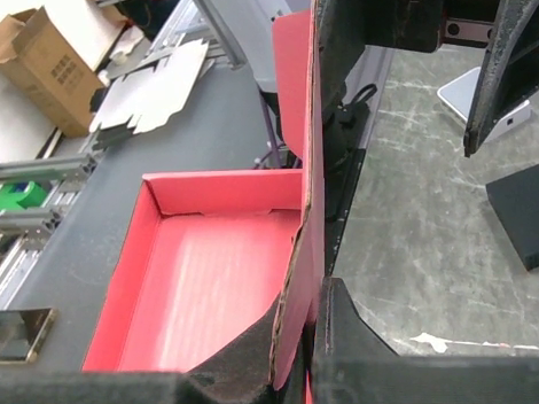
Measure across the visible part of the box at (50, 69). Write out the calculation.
Real size ≈ 33.7 cm
Opposite edges: (27, 95), (72, 47)
Size in the image = sqrt((72 - 27)^2 + (95 - 47)^2) = 66 px
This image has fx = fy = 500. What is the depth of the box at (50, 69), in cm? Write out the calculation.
Distance = focal length * real size / size in the image = 500 * 33.7 / 66 = 255.3 cm
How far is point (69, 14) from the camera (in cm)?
289.0
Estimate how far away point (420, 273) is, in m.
0.513
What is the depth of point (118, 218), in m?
0.751
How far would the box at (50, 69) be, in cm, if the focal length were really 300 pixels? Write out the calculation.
Distance = focal length * real size / size in the image = 300 * 33.7 / 66 = 153.2 cm
